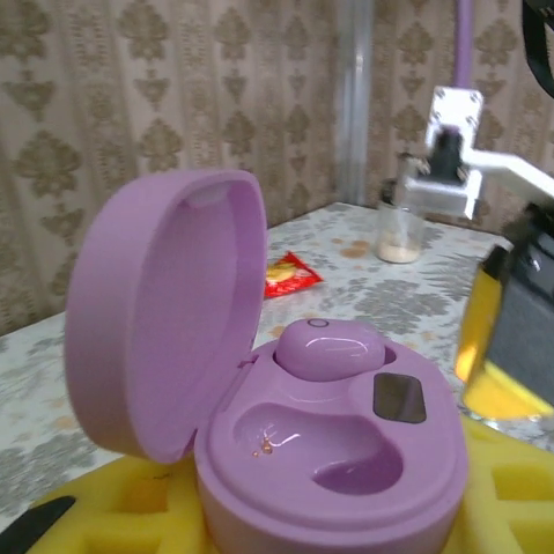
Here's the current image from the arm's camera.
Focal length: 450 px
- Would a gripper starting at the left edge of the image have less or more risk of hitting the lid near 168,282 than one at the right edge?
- More
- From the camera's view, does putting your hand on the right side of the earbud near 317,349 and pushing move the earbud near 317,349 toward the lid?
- Yes
